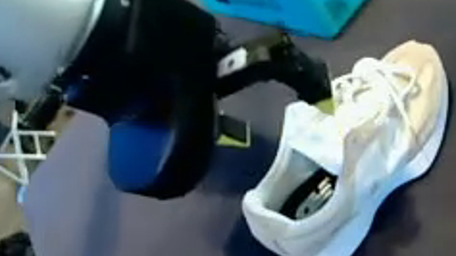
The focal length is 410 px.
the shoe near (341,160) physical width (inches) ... 5.2
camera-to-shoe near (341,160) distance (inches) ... 13.5
